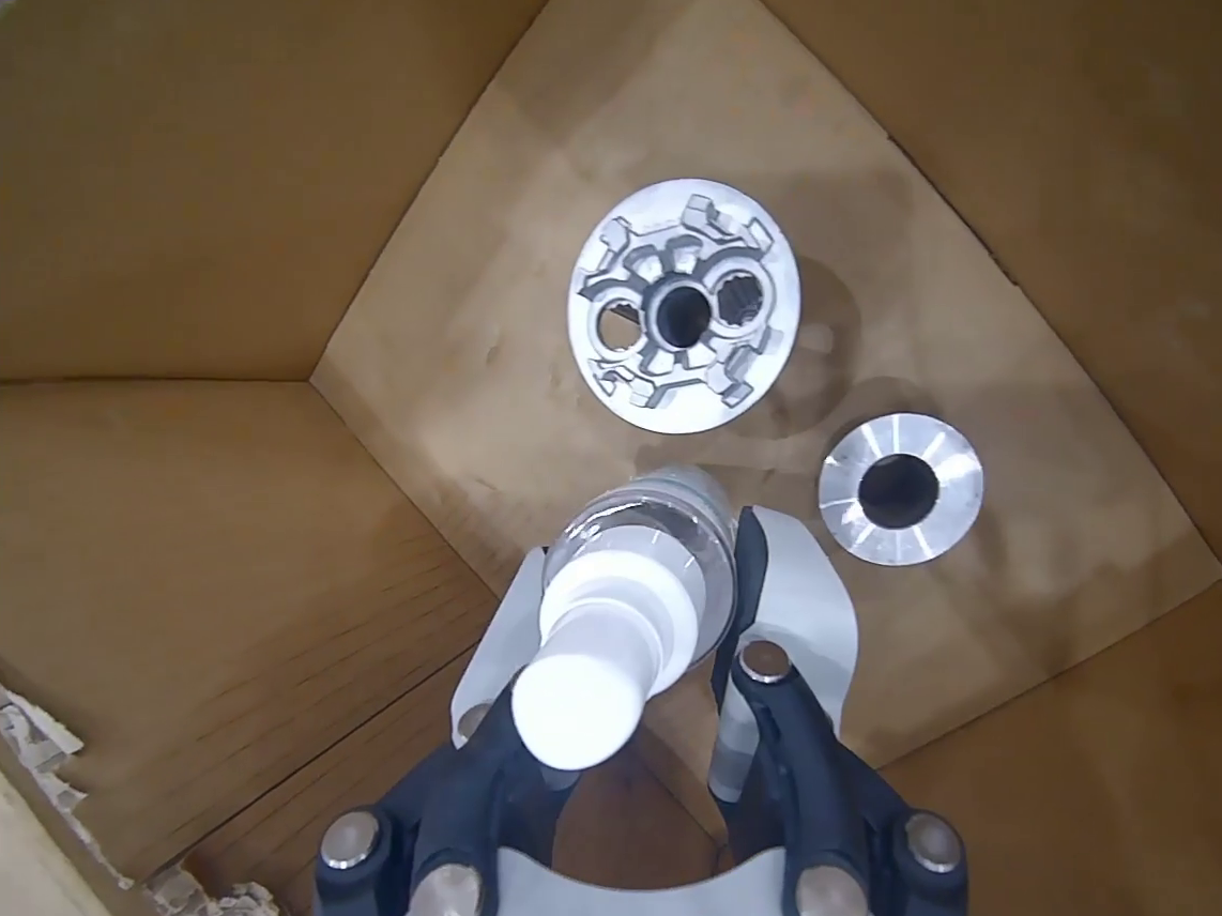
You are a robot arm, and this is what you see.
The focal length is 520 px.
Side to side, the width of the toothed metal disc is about 2.4 in.
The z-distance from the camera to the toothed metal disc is 5.2 in.
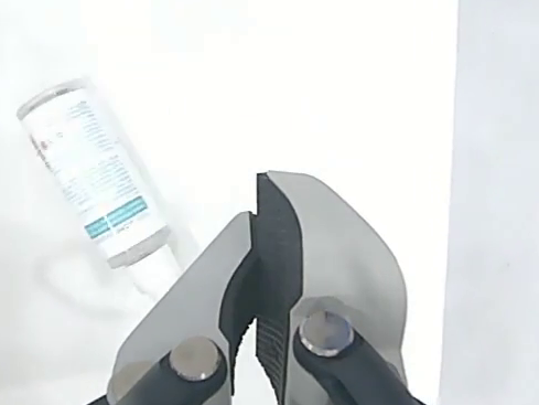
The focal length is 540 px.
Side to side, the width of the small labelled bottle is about 1.8 in.
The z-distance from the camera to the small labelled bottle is 12.0 in.
